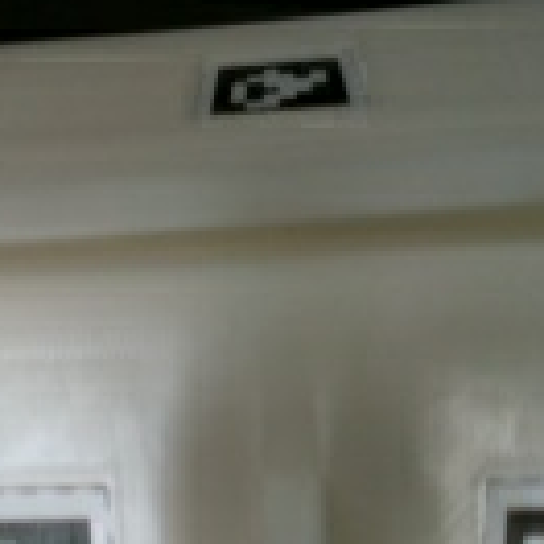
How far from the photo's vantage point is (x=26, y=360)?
0.080m

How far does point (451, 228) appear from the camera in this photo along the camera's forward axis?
77 millimetres

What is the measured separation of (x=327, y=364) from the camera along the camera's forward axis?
80 millimetres

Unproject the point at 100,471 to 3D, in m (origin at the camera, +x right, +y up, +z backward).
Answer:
(-0.022, -0.015, -0.083)

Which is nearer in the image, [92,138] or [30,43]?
[92,138]

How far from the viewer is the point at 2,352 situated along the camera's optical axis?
0.080 meters

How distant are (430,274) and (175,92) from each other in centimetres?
3.4

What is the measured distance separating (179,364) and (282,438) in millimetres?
14

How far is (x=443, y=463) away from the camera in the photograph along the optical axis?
0.083 m

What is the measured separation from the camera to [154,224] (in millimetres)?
77

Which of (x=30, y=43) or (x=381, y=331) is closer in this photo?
(x=381, y=331)

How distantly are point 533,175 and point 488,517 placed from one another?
0.025 m

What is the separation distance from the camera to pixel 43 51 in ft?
0.409

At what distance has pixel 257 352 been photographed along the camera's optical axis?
0.079 meters

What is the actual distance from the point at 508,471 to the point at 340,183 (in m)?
0.030

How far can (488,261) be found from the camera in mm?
77

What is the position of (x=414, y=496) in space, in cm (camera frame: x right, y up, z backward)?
(1.8, -1.6, -8.4)

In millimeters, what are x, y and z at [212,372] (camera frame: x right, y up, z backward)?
(-7, -7, -80)
